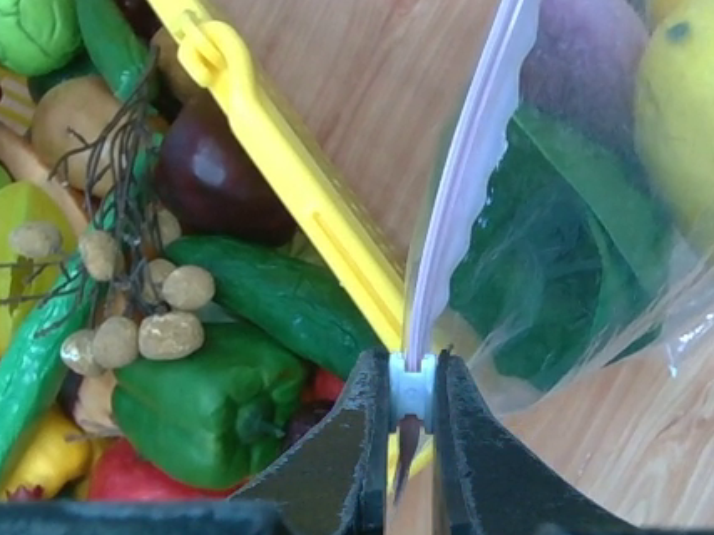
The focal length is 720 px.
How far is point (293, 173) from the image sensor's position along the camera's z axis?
0.216m

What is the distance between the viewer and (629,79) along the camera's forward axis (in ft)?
0.693

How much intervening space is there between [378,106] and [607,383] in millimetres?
232

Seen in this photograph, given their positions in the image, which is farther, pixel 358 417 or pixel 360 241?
pixel 360 241

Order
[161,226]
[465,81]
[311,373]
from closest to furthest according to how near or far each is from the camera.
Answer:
[311,373] → [161,226] → [465,81]

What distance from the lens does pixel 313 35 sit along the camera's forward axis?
1.693 ft

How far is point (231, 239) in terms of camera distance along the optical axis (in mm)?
369

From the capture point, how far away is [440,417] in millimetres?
107

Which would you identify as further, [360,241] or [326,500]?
[360,241]

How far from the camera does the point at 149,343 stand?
324mm

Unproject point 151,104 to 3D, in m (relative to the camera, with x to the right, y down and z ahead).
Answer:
(-0.111, -0.088, 0.405)

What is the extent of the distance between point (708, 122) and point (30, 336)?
1.025ft

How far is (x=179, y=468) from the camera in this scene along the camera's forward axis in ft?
1.091

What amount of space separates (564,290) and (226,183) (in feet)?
0.677

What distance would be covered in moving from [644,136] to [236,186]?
205mm

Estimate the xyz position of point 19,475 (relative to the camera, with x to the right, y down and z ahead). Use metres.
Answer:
(-0.169, 0.105, 0.376)

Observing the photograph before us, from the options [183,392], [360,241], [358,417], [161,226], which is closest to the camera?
[358,417]

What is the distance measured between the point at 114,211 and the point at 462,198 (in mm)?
263

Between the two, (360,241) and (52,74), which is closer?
(360,241)

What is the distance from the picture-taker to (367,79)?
19.38 inches

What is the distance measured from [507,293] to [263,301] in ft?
0.553

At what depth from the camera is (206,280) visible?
33.6 cm

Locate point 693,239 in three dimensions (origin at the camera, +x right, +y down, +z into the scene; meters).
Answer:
(0.109, -0.009, 0.225)
